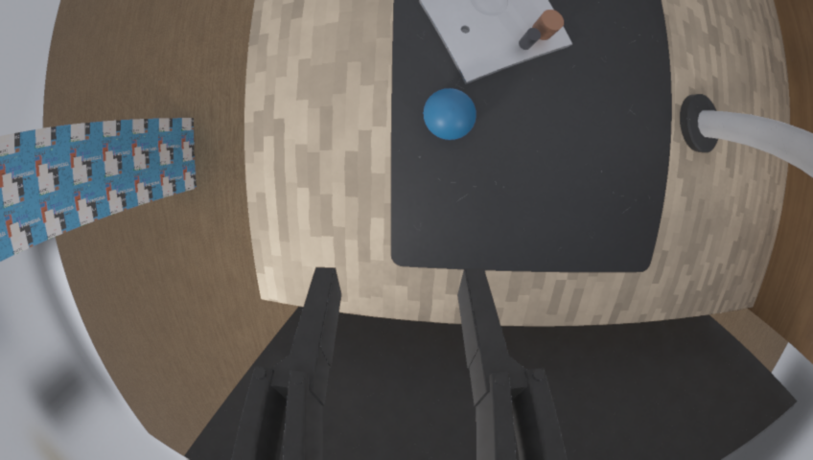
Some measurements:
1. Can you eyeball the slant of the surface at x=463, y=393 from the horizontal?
90 deg
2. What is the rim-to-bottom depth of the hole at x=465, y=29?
1.1 centimeters
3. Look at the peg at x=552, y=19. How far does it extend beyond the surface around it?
3.8 centimeters
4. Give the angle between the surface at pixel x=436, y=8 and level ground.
0 deg
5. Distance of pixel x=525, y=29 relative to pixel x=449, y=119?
15.9 centimeters
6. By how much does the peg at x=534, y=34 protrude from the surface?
3.7 centimeters
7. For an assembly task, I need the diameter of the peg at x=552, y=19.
2.6 centimeters
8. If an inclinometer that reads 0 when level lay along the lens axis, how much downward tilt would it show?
72 deg
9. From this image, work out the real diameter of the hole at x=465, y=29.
1.1 centimeters
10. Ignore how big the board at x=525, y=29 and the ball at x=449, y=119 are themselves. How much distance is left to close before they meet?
1.8 centimeters
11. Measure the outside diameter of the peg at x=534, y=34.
1.6 centimeters
